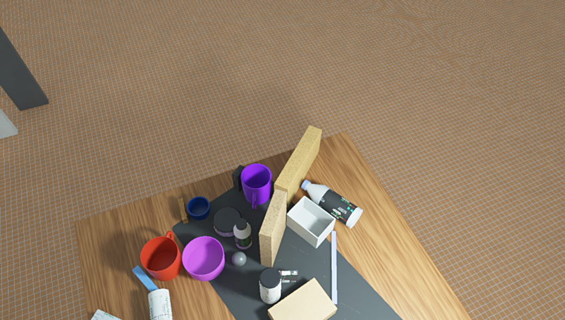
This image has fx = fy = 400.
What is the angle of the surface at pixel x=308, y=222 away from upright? 90 deg.
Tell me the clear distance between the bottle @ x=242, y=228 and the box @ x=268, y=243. 46 millimetres.
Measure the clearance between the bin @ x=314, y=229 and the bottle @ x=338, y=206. 20 millimetres.
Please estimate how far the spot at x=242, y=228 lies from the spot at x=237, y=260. 99 millimetres.
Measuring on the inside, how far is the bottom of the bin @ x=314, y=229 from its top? 65 millimetres.
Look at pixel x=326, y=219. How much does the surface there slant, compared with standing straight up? 0 deg.
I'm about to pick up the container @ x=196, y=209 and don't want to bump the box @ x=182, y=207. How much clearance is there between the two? 7 millimetres.
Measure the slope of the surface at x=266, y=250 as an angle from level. 90 deg.
